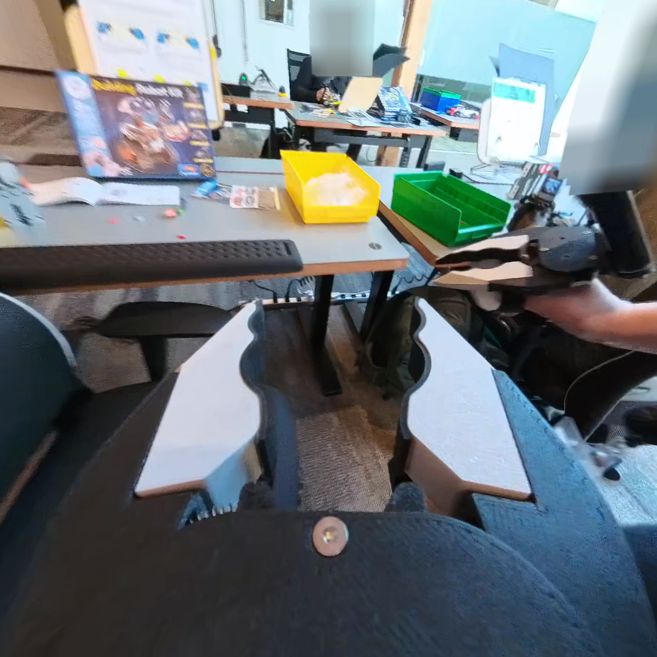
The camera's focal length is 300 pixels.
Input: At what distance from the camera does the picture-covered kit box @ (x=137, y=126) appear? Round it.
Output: The picture-covered kit box @ (x=137, y=126) is at a depth of 0.80 m.
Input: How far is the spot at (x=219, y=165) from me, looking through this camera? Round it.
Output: The z-distance from the camera to the spot at (x=219, y=165) is 1.03 m.
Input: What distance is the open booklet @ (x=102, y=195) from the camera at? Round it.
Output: The estimated depth of the open booklet @ (x=102, y=195) from the camera is 0.75 m.
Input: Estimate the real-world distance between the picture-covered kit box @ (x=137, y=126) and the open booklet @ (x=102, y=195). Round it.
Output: Measured point to point, the picture-covered kit box @ (x=137, y=126) and the open booklet @ (x=102, y=195) are 0.22 m apart.
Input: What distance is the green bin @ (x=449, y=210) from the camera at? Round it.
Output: The green bin @ (x=449, y=210) appears at a camera distance of 0.75 m.
